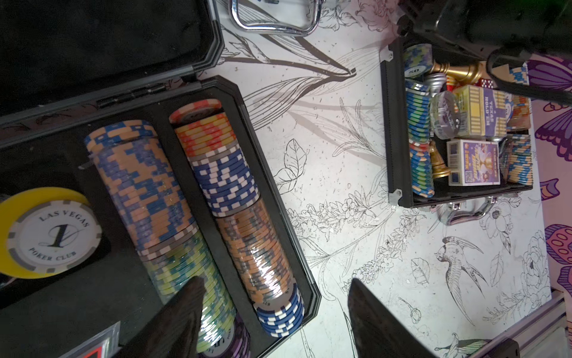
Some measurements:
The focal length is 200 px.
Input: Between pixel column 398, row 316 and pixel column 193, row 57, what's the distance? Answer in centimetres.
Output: 37.2 cm
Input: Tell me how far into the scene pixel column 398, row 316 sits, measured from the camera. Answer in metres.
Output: 0.276 m
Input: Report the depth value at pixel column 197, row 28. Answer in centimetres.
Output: 15.4 cm
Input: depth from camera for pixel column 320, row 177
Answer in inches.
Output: 9.6 in
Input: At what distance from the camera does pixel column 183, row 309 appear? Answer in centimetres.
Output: 7.6 cm
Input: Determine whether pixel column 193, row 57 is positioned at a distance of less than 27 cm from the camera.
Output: yep
